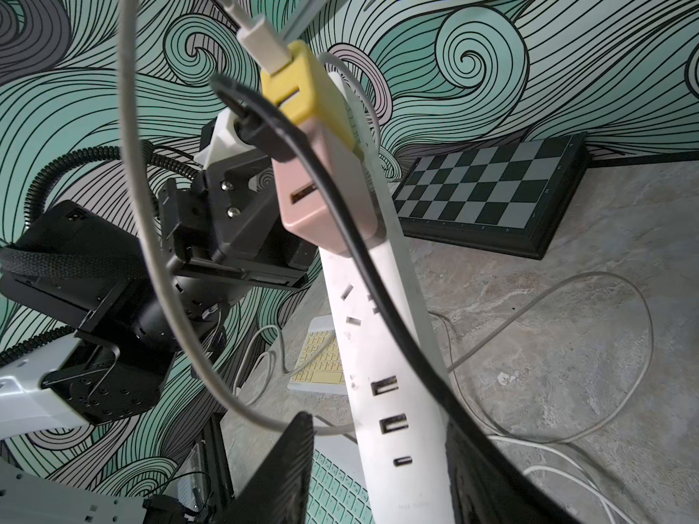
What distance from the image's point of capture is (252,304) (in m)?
0.79

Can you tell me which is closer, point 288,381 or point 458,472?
point 458,472

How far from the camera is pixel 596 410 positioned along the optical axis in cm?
25.3

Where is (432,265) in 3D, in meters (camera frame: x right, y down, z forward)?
(0.150, 0.006, 0.510)

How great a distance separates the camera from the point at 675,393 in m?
0.22

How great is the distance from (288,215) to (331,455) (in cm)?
43.3

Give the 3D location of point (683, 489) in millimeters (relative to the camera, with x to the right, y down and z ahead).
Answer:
(245, 156, 196)

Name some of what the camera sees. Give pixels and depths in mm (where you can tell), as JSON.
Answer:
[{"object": "yellow charger", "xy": [305, 91], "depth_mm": 120}, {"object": "pink charger", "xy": [318, 203]}]

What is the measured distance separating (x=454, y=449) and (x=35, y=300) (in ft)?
0.94

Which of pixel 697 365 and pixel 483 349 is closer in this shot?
pixel 697 365

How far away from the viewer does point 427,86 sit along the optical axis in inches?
20.15

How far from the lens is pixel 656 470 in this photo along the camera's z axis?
0.21 metres

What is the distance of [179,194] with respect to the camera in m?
0.20

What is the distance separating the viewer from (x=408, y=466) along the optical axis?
111 mm

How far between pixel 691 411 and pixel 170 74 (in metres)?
0.89

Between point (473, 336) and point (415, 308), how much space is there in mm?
297

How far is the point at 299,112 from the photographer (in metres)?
0.12

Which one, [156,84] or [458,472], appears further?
[156,84]
